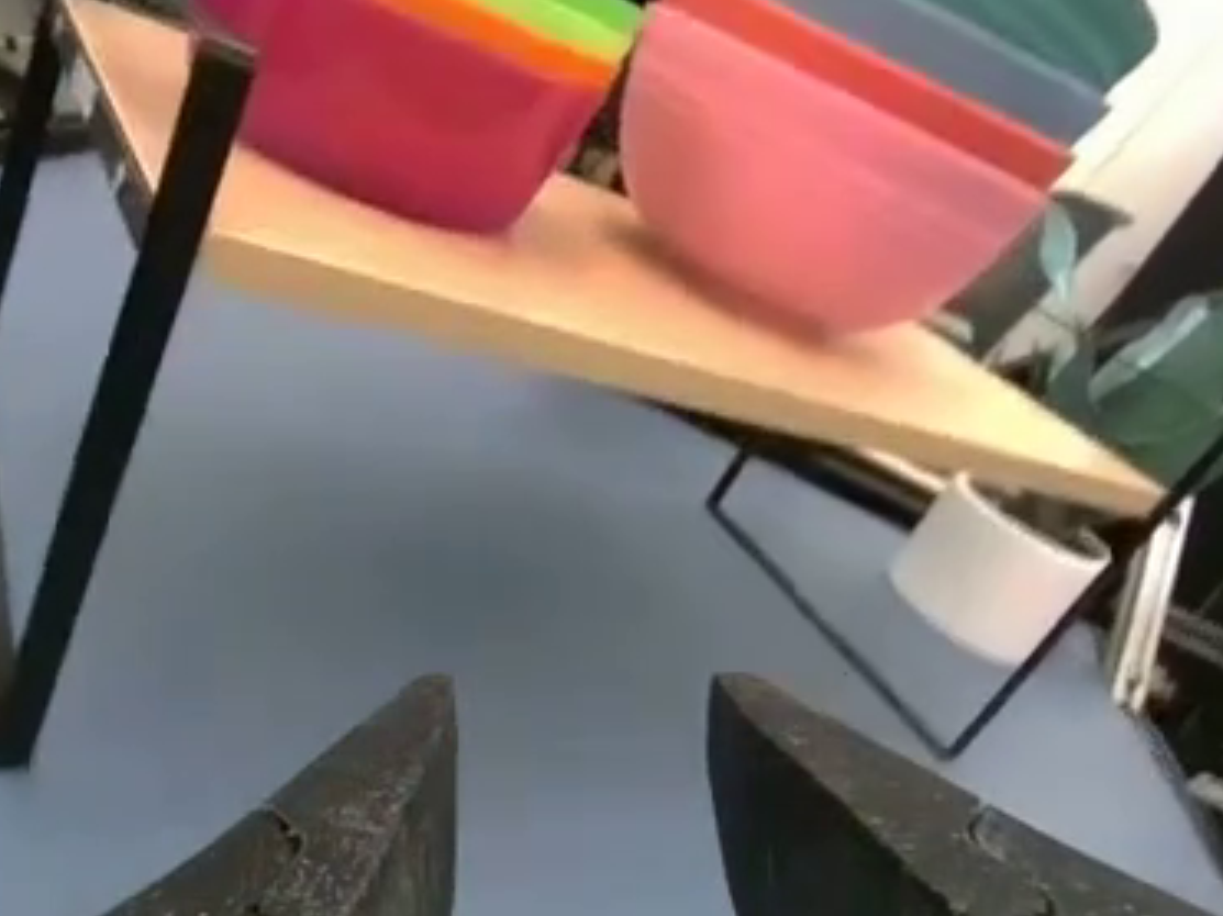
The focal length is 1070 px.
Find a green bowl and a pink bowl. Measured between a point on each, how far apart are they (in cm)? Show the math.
Green bowl: at (604, 21), depth ~ 27.3 cm
Pink bowl: at (417, 120), depth ~ 26.2 cm
Offset in the image plane ~ 5.6 cm
Depth offset = 27.3 - 26.2 = 1.1 cm
Distance = sqrt(offset in the image plane**2 + depth offset**2) = sqrt(5.6**2 + 1.1**2) = 5.7 cm
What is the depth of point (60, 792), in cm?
27.2
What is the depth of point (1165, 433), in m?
0.513
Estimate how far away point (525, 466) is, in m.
0.568
